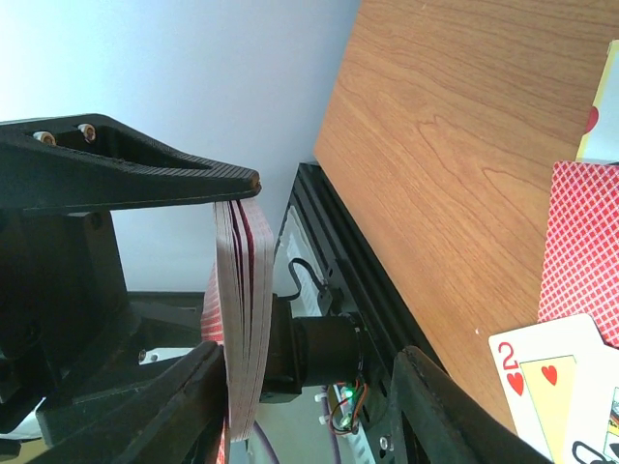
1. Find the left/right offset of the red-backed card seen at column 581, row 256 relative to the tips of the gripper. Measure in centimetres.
Right: 12.1 cm
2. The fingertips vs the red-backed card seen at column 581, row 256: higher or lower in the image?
Lower
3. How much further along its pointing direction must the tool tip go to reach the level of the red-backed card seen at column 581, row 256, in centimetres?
About 8.0 cm
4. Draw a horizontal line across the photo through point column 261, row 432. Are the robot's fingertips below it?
No
